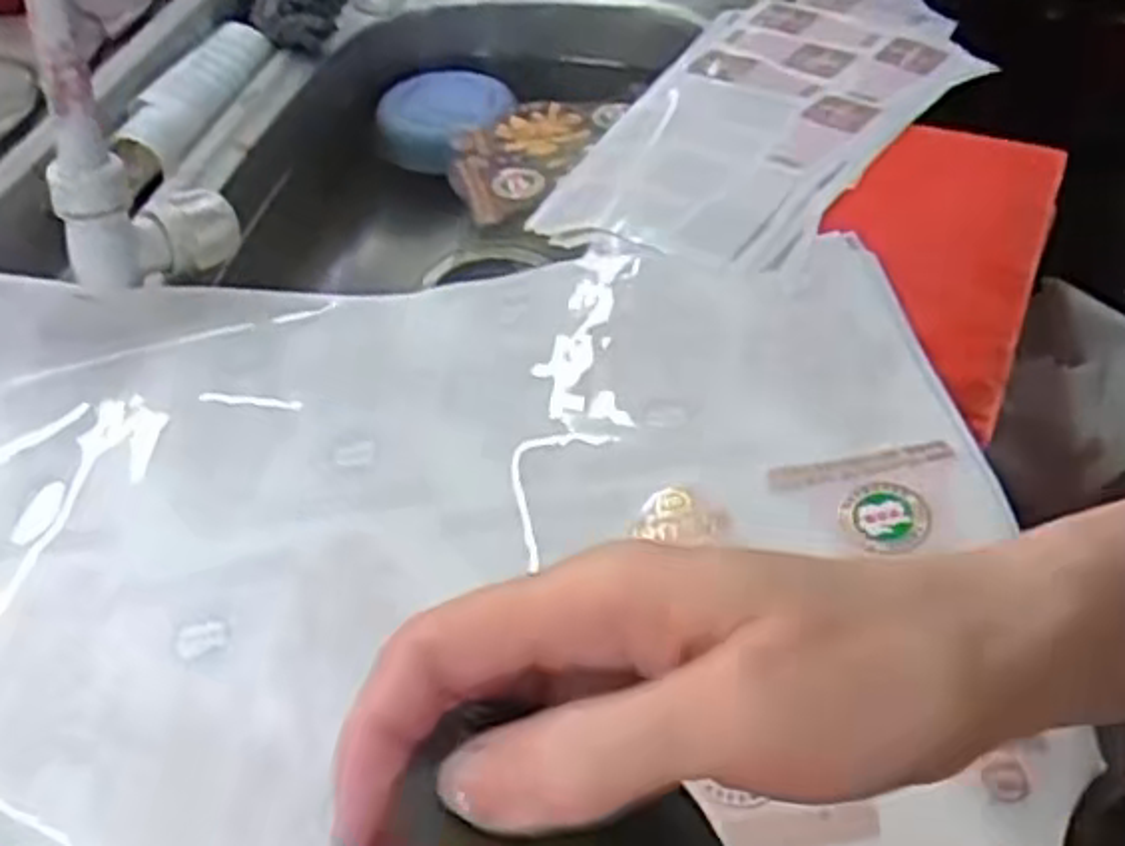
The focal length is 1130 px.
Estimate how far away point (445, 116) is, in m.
0.81
